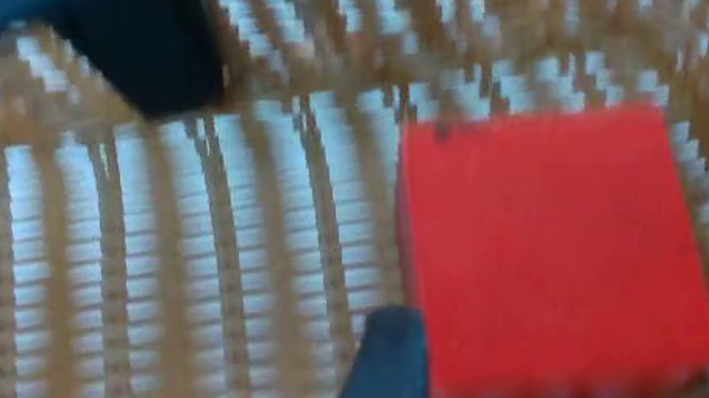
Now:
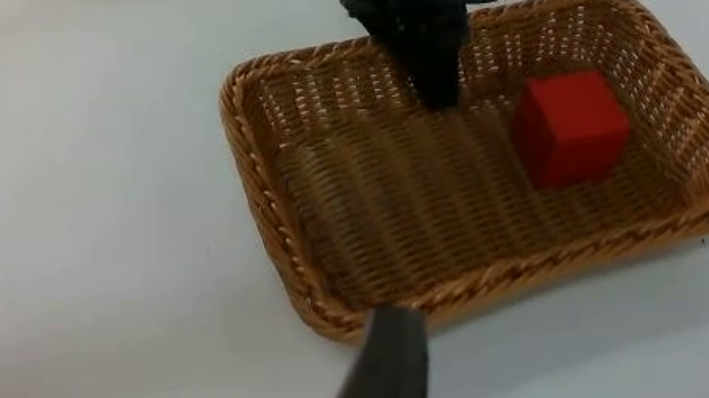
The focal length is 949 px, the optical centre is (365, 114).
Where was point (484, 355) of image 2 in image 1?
out of view
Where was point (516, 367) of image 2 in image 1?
out of view
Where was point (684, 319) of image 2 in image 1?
out of view
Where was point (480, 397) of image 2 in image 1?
out of view
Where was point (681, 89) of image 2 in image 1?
out of view
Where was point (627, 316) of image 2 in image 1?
out of view
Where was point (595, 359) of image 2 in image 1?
out of view
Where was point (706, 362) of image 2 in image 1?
out of view
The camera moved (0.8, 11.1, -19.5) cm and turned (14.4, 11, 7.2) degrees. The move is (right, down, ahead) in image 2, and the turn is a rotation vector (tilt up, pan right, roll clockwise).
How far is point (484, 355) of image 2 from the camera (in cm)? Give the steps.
Same point in image 1: out of view, so can't triangulate
Depth by eye ≈ 54.1 cm
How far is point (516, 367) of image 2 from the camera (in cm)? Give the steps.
Same point in image 1: out of view, so can't triangulate
Depth by eye ≈ 53.8 cm
